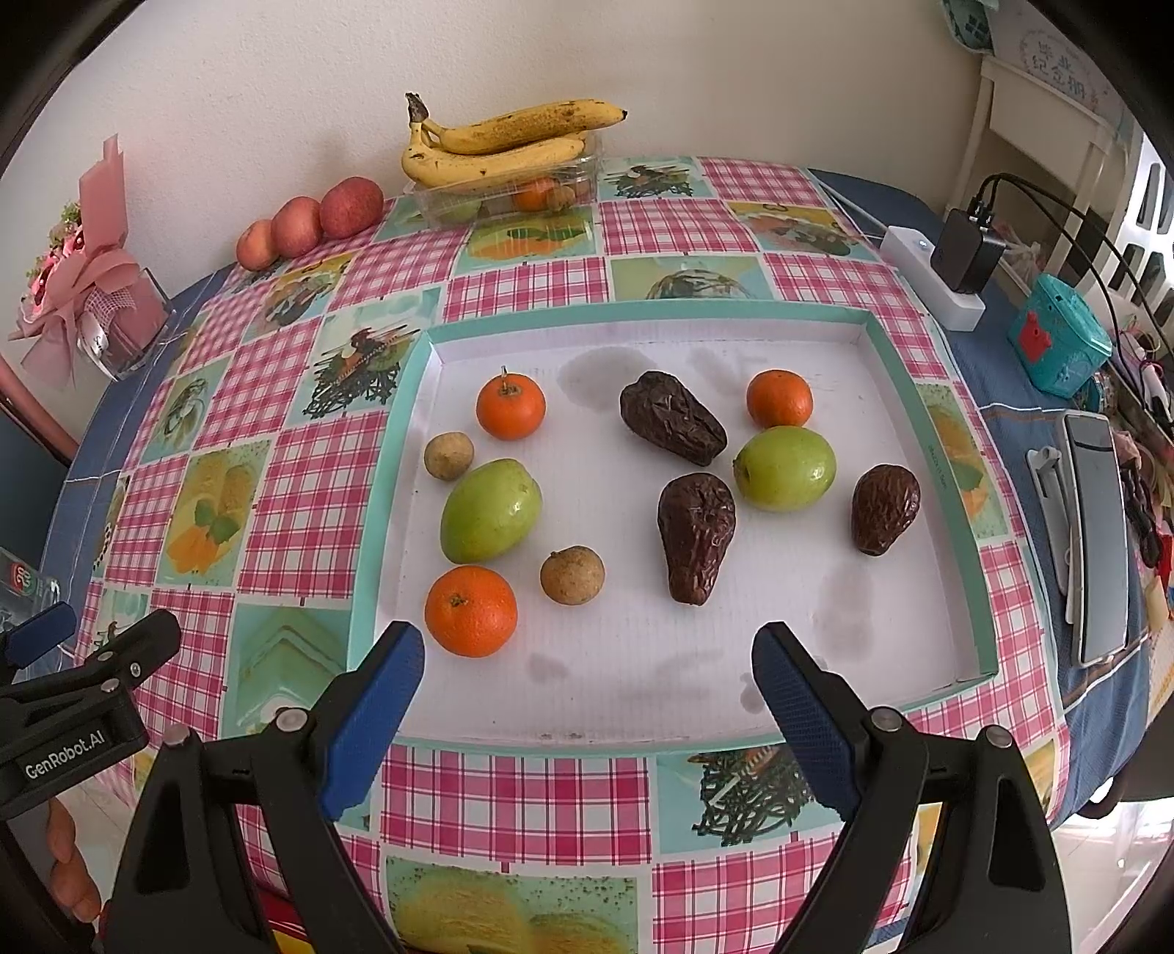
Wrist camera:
To slide the wrinkled dark fruit near (695, 535) horizontally in the image until it touches the green fruit near (489, 509), which way does the wrinkled dark fruit near (695, 535) move, left or right?
(A) right (B) left
(B)
In a photo editor, should I drag the wrinkled dark fruit near (695, 535) left or right to bring it horizontally closer to the green fruit near (489, 509)?
(A) right (B) left
(B)
